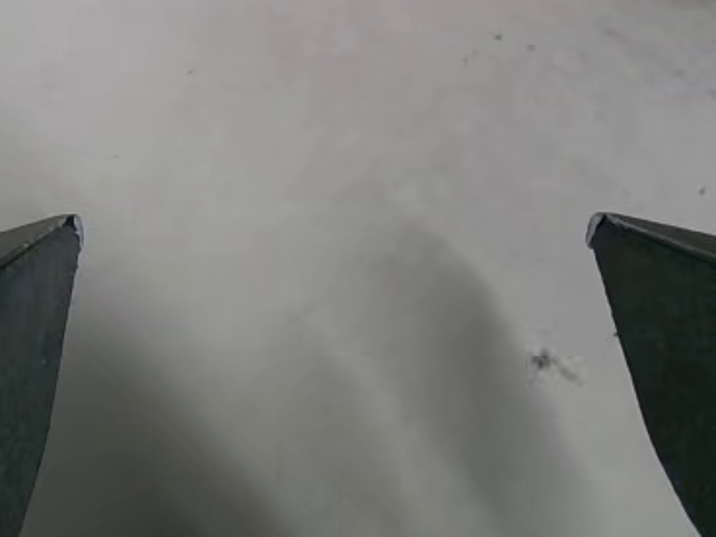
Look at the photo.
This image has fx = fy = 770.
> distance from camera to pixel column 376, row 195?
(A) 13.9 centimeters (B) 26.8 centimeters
A
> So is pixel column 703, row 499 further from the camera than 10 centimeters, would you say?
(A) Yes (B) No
B
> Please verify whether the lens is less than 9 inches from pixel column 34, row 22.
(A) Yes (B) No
A
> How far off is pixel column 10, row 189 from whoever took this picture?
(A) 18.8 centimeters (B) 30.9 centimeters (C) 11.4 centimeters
C
